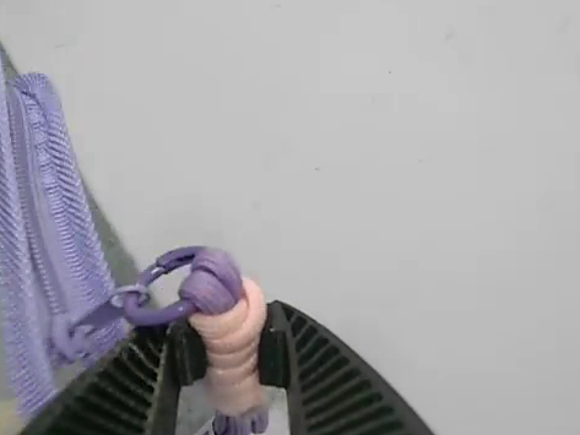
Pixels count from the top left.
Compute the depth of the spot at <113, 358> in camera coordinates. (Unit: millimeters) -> 99 millimeters, roughly.
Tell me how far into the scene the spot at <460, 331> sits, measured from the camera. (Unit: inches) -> I'd say 13.2 inches.
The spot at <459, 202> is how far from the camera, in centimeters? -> About 32.0 centimeters.
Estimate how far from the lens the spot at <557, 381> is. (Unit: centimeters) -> It's roughly 31.9 centimeters from the lens.
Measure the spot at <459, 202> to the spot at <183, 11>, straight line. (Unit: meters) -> 0.217 meters or so.
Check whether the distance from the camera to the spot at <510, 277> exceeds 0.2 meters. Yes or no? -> Yes
